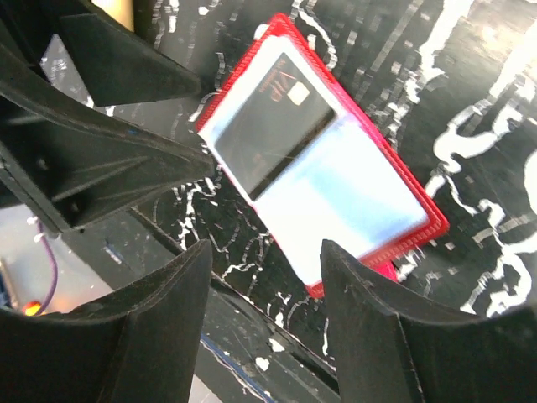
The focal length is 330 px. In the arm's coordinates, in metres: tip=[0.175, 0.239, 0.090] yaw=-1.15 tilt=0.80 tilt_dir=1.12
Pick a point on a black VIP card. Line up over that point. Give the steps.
Black VIP card: at (284, 113)
Where the gripper would land: (327, 212)
Error right in the image ≈ -0.032 m
Error up in the image ≈ 0.058 m
Image right, in the arm's axes = (cos(yaw), sin(yaw)) = (cos(-1.15), sin(-1.15)) = (0.408, -0.913)
Image up, in the arm's axes = (-sin(yaw), cos(yaw)) = (0.913, 0.408)
Move = error right · image right + error up · image up = -0.032 · (0.408, -0.913) + 0.058 · (0.913, 0.408) = (0.040, 0.053) m
Target = tip + move = (0.175, 0.239) + (0.040, 0.053) = (0.215, 0.292) m
Length of the move = √(0.040² + 0.053²) = 0.066 m
Lined up already (within 0.02 m)? 0.066 ≥ 0.02, so no
